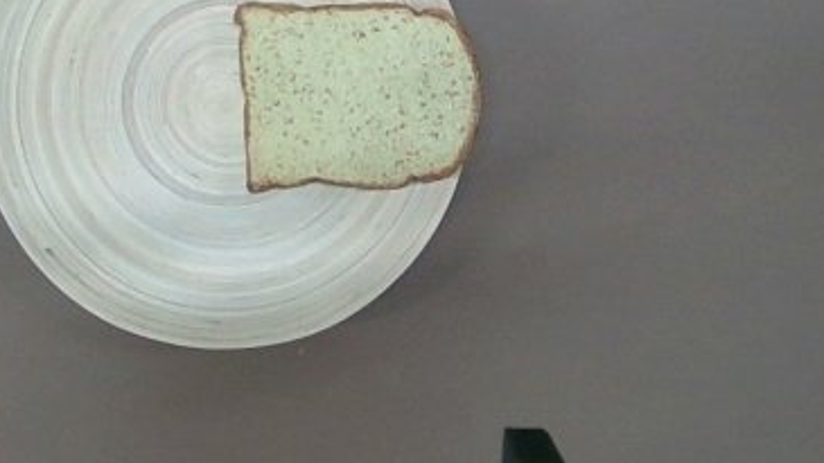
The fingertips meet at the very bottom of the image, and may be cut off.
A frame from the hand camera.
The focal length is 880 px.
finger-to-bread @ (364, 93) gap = 0.360 m
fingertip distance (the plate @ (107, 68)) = 0.405 m
